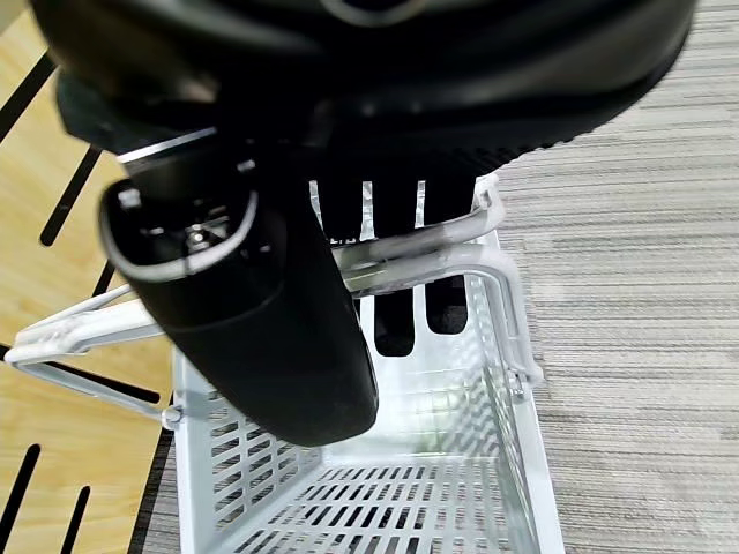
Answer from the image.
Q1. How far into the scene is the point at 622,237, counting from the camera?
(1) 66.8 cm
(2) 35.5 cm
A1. 1

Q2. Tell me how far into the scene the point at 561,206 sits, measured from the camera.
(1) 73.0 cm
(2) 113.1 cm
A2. 1

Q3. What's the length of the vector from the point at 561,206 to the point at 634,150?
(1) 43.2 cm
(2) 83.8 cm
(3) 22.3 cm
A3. 3

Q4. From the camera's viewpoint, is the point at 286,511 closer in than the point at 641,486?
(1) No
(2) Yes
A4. 2

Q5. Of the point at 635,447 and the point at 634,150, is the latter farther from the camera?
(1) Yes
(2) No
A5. 1

